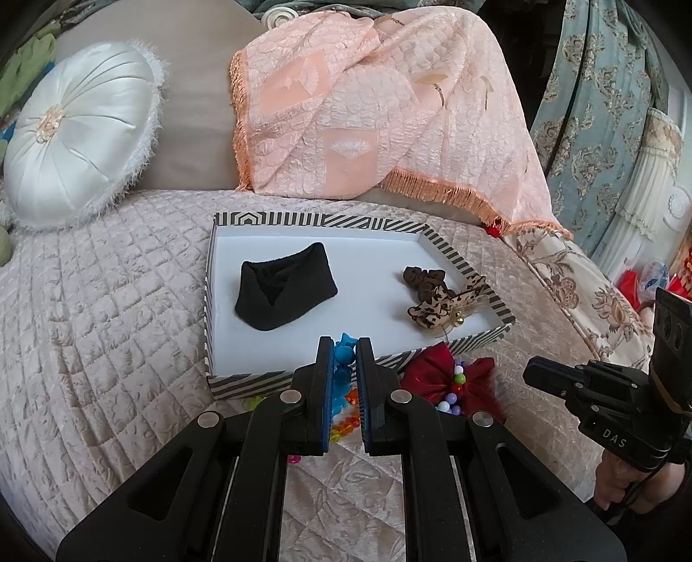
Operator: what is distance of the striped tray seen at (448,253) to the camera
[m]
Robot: 0.381
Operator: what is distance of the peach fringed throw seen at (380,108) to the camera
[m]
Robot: 0.429
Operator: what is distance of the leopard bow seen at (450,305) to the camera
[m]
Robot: 0.286
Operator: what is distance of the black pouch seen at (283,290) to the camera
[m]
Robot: 0.213
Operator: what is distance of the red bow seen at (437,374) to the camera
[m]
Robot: 0.198
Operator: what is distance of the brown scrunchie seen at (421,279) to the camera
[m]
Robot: 0.315
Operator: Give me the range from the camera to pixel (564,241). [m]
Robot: 0.550
